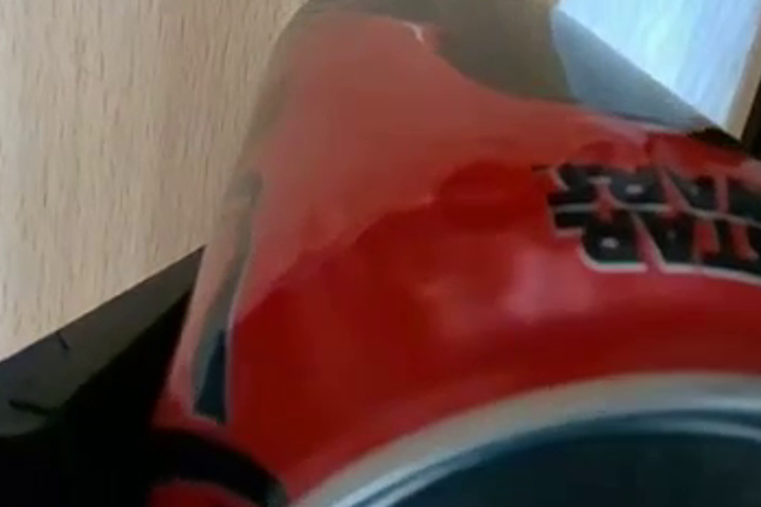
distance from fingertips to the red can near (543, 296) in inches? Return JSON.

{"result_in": 2.3}

